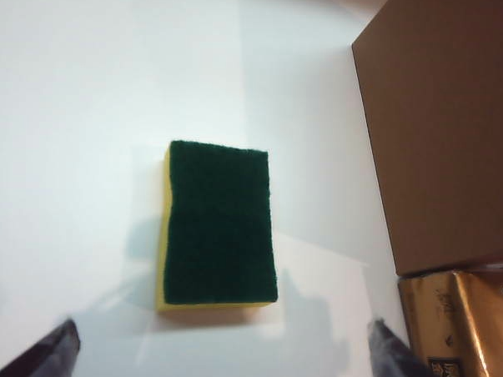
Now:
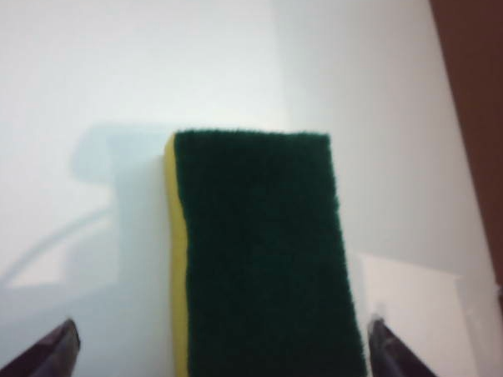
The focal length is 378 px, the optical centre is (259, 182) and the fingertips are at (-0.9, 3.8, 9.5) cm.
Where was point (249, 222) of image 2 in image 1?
[210, 197]
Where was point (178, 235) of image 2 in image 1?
[166, 202]
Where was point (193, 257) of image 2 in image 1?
[174, 211]
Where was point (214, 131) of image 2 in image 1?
[195, 142]
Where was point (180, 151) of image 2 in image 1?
[173, 151]
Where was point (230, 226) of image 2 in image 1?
[198, 198]
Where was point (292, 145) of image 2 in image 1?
[243, 155]
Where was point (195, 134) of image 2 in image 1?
[183, 142]
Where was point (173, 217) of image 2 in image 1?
[166, 195]
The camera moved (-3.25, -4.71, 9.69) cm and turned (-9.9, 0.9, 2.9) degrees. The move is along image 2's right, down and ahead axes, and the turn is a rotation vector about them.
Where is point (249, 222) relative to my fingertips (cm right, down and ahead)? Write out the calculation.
Same point in image 1: (210, 197)
Lens distortion: small
With the camera's turn undone = (210, 197) rotated by (9.9, -0.9, -2.9) degrees = (203, 134)
Disparity in y = 134 - 222 = -88 px
Pixels from centre = 134 - 182 = -48 px
Depth = (focal length · move down - pixels from centre · move ahead) / disparity = (378 · (-4.71) - (-48) · 9.69) / (-88) = (-1780.38 - (-465.12)) / (-88) = -1315.26 / (-88) = 14.9 cm
Right of the camera = (x - centre x) · depth / focal length = (249 - 259) · 14.9 / 378 = -0.4 cm
Down from the camera = (y - centre y) · depth / focal length = (222 - 182) · 14.9 / 378 = 1.6 cm
Offset = (right, down, depth) - fingertips = (-0.4, 1.6, 14.9) - (-0.9, 3.8, 9.5) = (0.5, -2.2, 5.4) cm
Would the fingertips close on that exact spot? no
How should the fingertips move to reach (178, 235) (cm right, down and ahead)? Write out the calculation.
Same point in image 1: (166, 202)
Lens distortion: small
With the camera's turn undone = (166, 202) rotated by (9.9, -0.9, -2.9) degrees = (159, 141)
Disparity in y = 141 - 235 = -94 px
Pixels from centre = 141 - 182 = -41 px
Depth = (focal length · move down - pixels from centre · move ahead) / disparity = (378 · (-4.71) - (-41) · 9.69) / (-94) = (-1780.38 - (-397.29)) / (-94) = -1383.09 / (-94) = 14.7 cm
Right of the camera = (x - centre x) · depth / focal length = (178 - 259) · 14.7 / 378 = -3.1 cm
Down from the camera = (y - centre y) · depth / focal length = (235 - 182) · 14.7 / 378 = 2.1 cm
Offset = (right, down, depth) - fingertips = (-3.1, 2.1, 14.7) - (-0.9, 3.8, 9.5) = (-2.2, -1.7, 5.2) cm
Would the fingertips close on that exact spot? no
